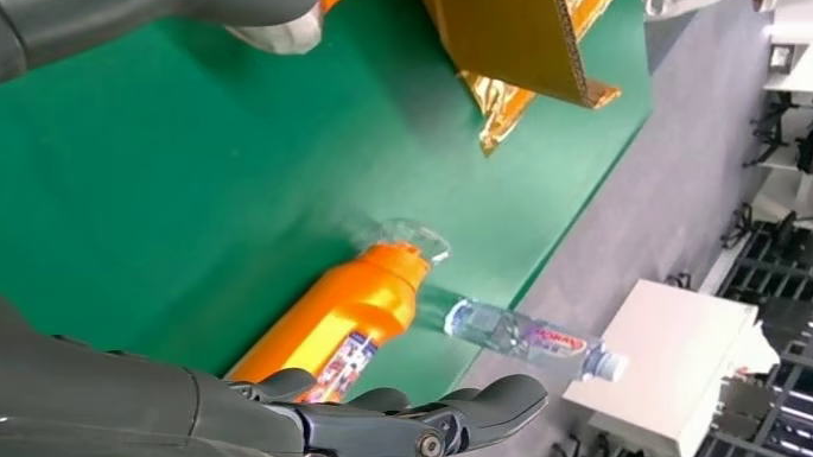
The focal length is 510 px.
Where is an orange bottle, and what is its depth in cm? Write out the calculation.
Position in the image: (354, 312)
Endpoints: (312, 286), (377, 351)
Apparent span = √((377 - 312)² + (351 - 286)²) = 92 px
Actual span ≈ 6.5 cm
Depth = focal length · actual span / apparent span = 510 · 6.5 / 92 = 36.0 cm
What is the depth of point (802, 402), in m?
3.315
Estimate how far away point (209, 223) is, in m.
0.311
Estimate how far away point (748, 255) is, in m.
3.950
